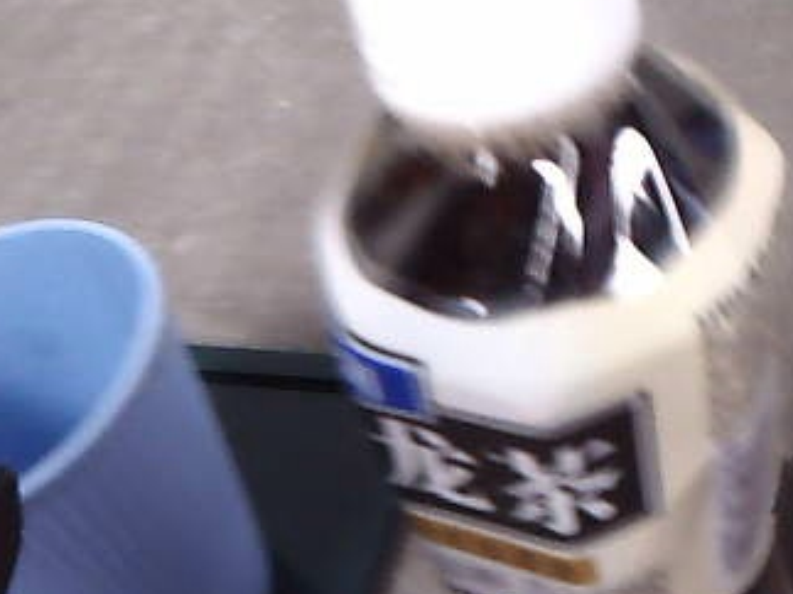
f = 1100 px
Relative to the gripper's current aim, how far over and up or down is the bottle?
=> right 1.8 cm and up 1.2 cm
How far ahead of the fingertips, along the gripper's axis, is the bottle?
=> 0.9 cm
